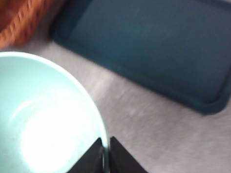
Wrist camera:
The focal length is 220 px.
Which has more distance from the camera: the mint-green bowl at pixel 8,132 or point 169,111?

Farther: point 169,111

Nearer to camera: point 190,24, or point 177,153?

Point 177,153 is closer to the camera.

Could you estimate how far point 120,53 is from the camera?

Estimated at 0.311 m.

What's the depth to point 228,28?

Looks like 0.302 m.

